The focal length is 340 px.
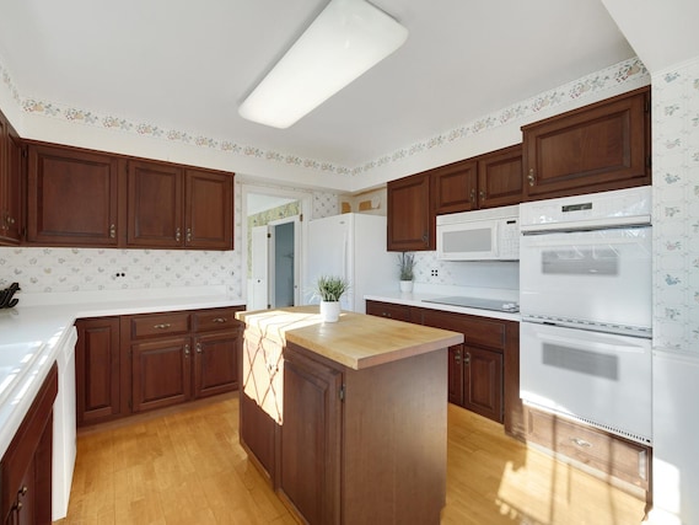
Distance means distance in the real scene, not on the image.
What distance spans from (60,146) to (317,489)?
2873 millimetres

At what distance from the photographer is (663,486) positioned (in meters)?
1.65

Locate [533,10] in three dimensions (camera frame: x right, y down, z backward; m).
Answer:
(0.89, -1.22, -1.67)

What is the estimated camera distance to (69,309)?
7.76 feet

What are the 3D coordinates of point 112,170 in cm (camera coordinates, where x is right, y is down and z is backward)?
(-189, -73, -258)

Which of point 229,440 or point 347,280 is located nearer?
point 229,440

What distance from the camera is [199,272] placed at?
3.29 meters

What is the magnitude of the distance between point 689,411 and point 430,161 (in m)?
2.53

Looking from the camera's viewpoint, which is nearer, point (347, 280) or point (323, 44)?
point (323, 44)

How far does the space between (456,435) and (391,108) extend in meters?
2.49

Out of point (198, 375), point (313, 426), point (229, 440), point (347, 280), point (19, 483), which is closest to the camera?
point (19, 483)

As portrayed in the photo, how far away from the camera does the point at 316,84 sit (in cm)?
196

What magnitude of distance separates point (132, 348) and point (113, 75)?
189 centimetres

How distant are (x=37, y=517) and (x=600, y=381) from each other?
2.72m

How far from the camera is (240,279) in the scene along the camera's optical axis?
3529 mm

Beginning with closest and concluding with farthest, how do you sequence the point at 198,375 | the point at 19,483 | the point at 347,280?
the point at 19,483 → the point at 198,375 → the point at 347,280

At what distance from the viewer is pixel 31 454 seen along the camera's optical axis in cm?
97

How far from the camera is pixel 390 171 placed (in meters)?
3.78

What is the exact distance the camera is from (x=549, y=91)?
2.49 meters

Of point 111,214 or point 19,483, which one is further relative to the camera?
point 111,214

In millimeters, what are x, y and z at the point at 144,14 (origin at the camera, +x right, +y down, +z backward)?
(-1014, -1221, -1601)

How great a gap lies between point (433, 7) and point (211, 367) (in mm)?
2870

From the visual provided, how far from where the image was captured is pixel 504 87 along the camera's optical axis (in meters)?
2.42
